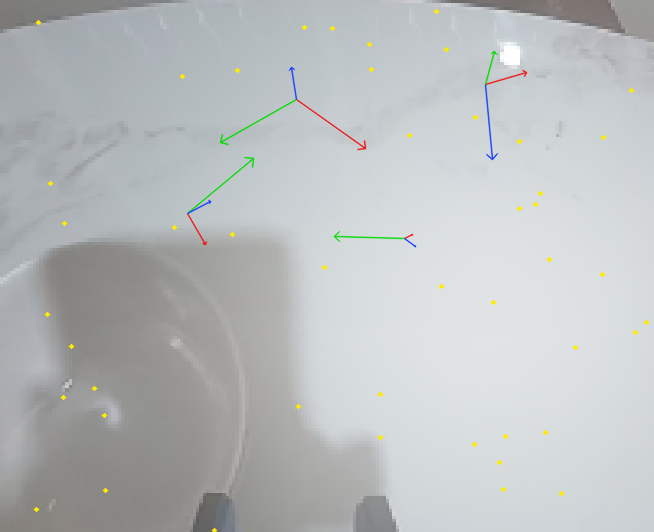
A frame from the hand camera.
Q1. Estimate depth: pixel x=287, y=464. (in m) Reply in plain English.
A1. 0.196 metres, roughly.

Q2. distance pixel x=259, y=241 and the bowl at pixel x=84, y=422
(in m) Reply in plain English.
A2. I'd say 0.106 metres.

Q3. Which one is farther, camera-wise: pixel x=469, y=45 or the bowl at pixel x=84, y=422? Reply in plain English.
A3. Pixel x=469, y=45.

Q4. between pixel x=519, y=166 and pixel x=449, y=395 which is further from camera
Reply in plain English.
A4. Pixel x=519, y=166, I'd say.

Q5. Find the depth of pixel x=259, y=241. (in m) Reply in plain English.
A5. 0.243 metres from the camera.

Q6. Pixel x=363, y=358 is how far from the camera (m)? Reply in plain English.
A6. Depth: 0.214 metres.

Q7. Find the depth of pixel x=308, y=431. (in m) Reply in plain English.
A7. It's about 0.201 metres away.

